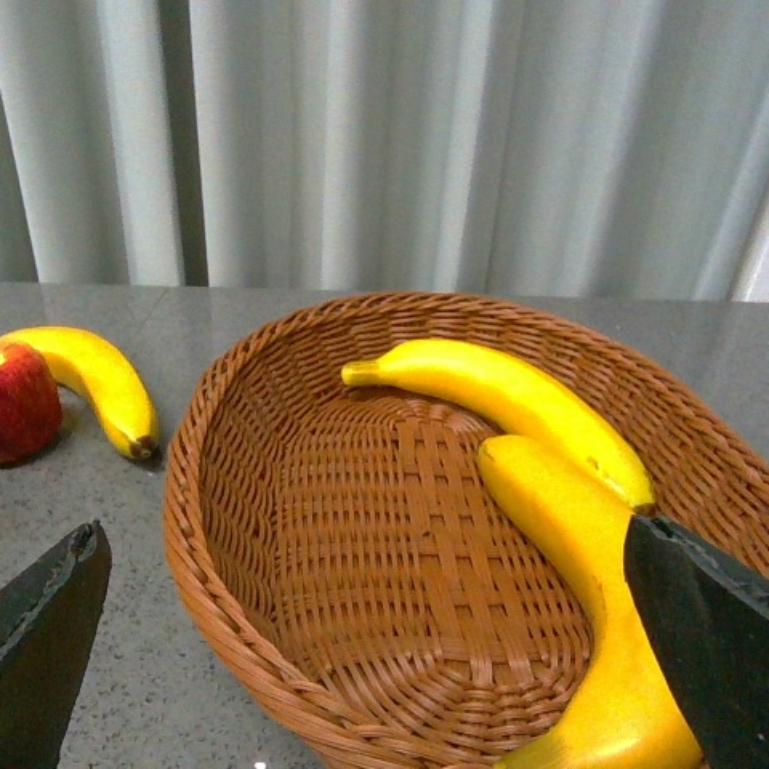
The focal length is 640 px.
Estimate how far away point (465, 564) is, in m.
0.293
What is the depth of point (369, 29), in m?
0.528
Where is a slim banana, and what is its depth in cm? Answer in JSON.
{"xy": [492, 383], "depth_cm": 37.4}
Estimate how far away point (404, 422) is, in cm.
39.5
